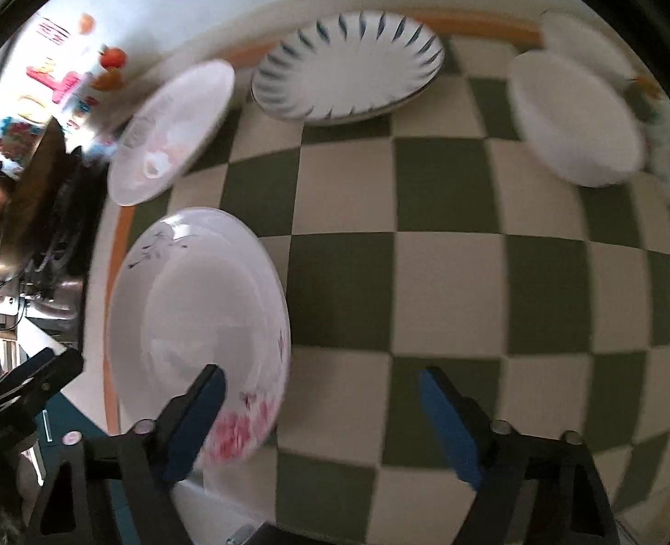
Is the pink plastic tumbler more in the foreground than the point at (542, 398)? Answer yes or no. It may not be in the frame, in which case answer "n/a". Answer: n/a
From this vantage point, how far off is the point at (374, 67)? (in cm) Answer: About 21.5 cm.
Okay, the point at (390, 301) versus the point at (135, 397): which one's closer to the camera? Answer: The point at (390, 301).
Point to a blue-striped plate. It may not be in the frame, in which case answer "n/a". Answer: (347, 73)
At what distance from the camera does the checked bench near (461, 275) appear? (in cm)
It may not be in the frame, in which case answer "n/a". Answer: About 16.4 cm.
